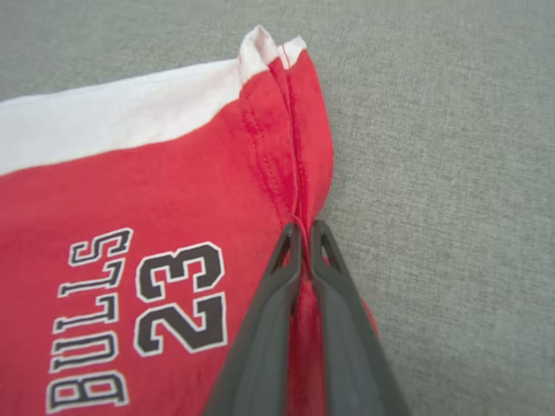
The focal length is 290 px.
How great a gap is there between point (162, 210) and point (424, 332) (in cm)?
11.0

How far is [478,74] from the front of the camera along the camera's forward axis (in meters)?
0.136

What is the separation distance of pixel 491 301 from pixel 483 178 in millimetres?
51

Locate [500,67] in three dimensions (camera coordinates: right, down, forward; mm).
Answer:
(114, -72, 136)

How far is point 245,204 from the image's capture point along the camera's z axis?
113mm

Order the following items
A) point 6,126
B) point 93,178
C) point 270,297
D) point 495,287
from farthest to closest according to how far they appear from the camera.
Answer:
point 6,126
point 93,178
point 495,287
point 270,297

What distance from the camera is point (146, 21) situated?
6.92 inches

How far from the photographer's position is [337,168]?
124 mm

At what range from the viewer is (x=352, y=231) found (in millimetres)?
114

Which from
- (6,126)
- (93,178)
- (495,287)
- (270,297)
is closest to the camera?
(270,297)

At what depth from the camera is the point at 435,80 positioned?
0.137 m

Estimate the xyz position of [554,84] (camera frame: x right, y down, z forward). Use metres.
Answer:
(0.139, -0.062, 0.130)

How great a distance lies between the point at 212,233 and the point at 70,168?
8.2 cm

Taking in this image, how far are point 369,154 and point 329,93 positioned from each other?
39 millimetres

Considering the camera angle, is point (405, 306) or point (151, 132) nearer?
point (405, 306)

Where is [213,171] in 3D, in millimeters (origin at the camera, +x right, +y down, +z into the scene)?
(-27, -16, 122)

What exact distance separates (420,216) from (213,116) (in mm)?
104

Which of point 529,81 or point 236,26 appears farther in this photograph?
point 236,26

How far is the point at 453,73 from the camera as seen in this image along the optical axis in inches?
5.42

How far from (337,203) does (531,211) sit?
0.259 ft

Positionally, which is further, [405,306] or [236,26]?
[236,26]

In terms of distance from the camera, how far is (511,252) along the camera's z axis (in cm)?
10.5

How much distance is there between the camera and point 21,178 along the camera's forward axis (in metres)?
0.136
